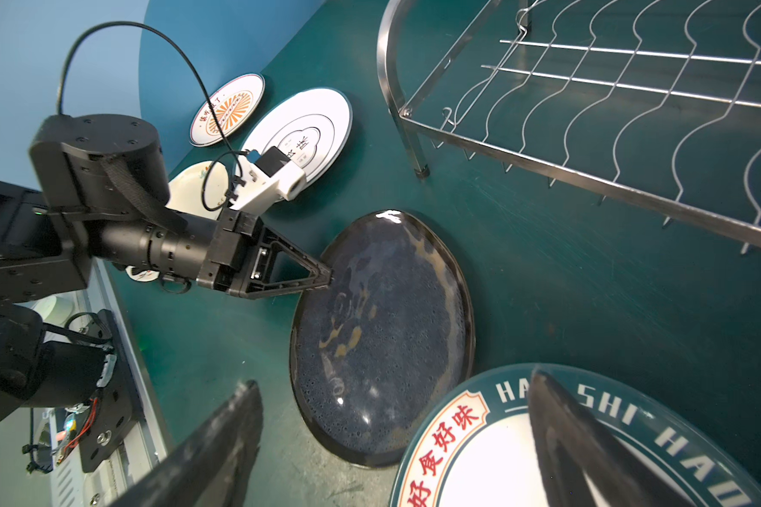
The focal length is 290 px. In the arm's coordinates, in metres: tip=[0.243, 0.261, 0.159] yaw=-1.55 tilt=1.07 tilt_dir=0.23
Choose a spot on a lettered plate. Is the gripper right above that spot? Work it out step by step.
Lettered plate: pixel (469, 461)
Going straight down, the gripper lands at: (453, 415)
Gap right in the picture ≈ 0.005 m
Gap up in the picture ≈ -0.024 m
Picture right, in the arm's axes = (cos(yaw), sin(yaw)) = (cos(-1.55), sin(-1.55)) = (0.021, -1.000)
Picture up, in the arm's axes = (-sin(yaw), cos(yaw)) = (1.000, 0.021)
Move = gap right × picture right + gap up × picture up = 0.005 × (0.021, -1.000) + (-0.024) × (1.000, 0.021) = (-0.024, -0.006) m
Target = tip + move = (0.243, 0.261) + (-0.024, -0.006) = (0.219, 0.255) m
Length of the move = √((-0.024)² + (-0.006)²) = 0.025 m
Lined up (within 0.02 m)? 0.025 ≥ 0.02, so no
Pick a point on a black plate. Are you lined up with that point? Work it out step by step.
Black plate: pixel (383, 340)
Going straight down, the gripper lands at: (453, 415)
Gap right in the picture ≈ -0.058 m
Gap up in the picture ≈ 0.055 m
Picture right, in the arm's axes = (cos(yaw), sin(yaw)) = (cos(-1.55), sin(-1.55)) = (0.021, -1.000)
Picture up, in the arm's axes = (-sin(yaw), cos(yaw)) = (1.000, 0.021)
Move = gap right × picture right + gap up × picture up = -0.058 × (0.021, -1.000) + 0.055 × (1.000, 0.021) = (0.054, 0.059) m
Target = tip + move = (0.243, 0.261) + (0.054, 0.059) = (0.297, 0.320) m
Length of the move = √(0.054² + 0.059²) = 0.080 m
Lined up (within 0.02 m)? 0.080 ≥ 0.02, so no
